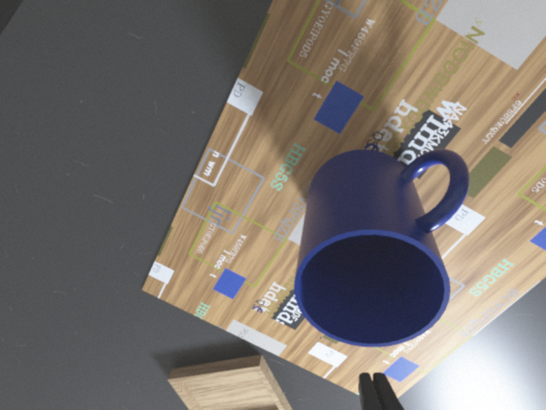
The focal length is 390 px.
Operator: Estimate depth: the tray at column 229, row 385. (Unit: cm) Round it. Write numbers in words.
Robot: forty-five centimetres
Operator: Work out how far the spot at column 193, row 95 is from the spot at column 473, row 136. (Unit: cm) Round it. Write numbers in words.
Robot: twenty-one centimetres
Operator: Relative to the camera, is the spot at column 473, row 136 farther off than the spot at column 108, row 383?
Robot: no
Operator: the depth at the mug at column 374, row 269, in cm? Round it. Write numbers in words.
Robot: twenty-nine centimetres
Operator: what's the real distance the tray at column 229, row 385 to the mug at column 374, row 269
(Unit: cm) Round it. Write numbers in words.
Robot: twenty-six centimetres
Operator: Figure out whether the spot at column 377, row 85 or the spot at column 323, row 371 is nearer the camera.
Robot: the spot at column 377, row 85
